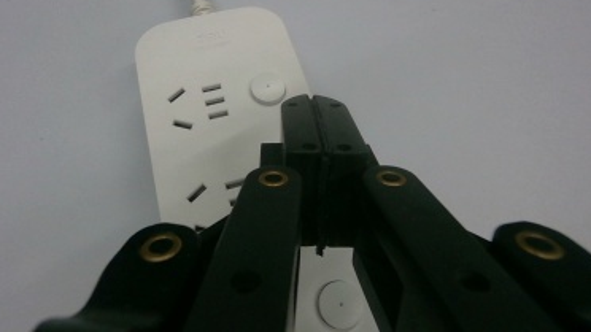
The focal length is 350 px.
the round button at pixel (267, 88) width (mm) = 14
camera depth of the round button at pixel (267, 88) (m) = 0.14
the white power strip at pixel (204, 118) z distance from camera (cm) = 13
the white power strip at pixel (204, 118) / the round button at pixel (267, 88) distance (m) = 0.03
